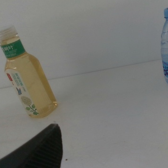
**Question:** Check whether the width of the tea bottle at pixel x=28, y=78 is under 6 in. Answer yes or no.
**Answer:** yes

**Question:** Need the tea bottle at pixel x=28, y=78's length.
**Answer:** I'd say 0.200 m.

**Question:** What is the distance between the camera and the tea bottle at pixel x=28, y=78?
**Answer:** It's 0.445 m away.

